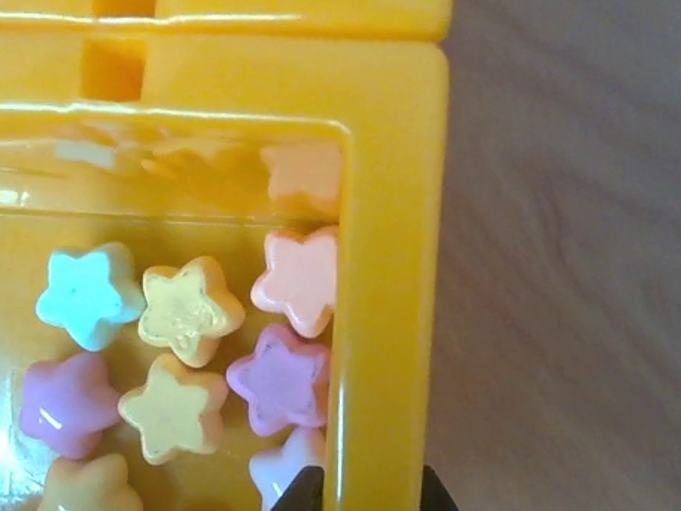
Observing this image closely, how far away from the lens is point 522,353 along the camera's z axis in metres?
0.129

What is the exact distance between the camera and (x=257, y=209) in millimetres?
121

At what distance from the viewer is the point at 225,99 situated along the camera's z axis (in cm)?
6.7

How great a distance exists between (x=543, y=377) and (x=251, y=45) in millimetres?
97

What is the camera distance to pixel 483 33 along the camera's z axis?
135 mm

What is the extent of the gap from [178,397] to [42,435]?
0.033m

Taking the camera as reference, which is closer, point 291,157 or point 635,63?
point 291,157

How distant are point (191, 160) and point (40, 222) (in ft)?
0.201

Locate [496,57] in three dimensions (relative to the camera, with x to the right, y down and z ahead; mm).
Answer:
(36, -45, 135)

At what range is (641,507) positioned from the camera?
4.88 inches

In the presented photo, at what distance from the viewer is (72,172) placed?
11.3cm

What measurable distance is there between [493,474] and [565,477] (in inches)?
0.63

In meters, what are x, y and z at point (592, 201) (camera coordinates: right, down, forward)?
(0.057, -0.012, 0.130)

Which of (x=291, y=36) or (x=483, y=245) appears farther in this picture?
(x=483, y=245)

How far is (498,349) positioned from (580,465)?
1.26 inches

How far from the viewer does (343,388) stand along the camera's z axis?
0.064 m

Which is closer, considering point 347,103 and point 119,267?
point 347,103

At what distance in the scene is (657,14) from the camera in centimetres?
13.1

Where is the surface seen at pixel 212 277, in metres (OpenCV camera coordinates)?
(-0.026, 0.005, 0.119)

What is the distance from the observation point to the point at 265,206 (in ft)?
0.391

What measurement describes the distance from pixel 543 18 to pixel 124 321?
0.375ft
